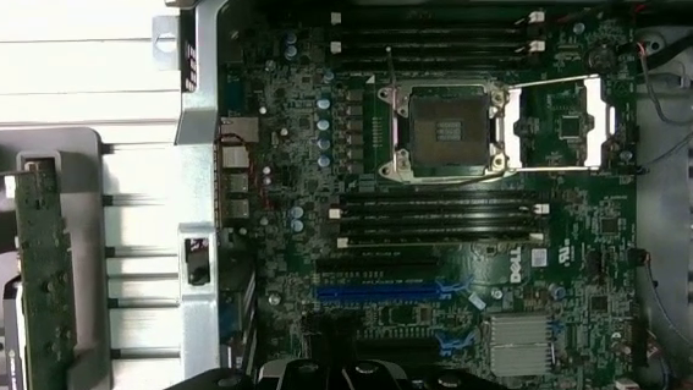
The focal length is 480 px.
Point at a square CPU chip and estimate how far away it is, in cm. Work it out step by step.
Position in the image: (450, 127)
Edges: (410, 132), (489, 132)
Size in the image = 489 - 410 = 79 px
Physical size ~ 5.8 cm
Distance = focal length * physical size / size in the image = 480 * 5.8 / 79 = 35.2 cm
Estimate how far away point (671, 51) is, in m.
0.37
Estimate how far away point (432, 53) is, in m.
0.35
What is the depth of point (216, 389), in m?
0.10
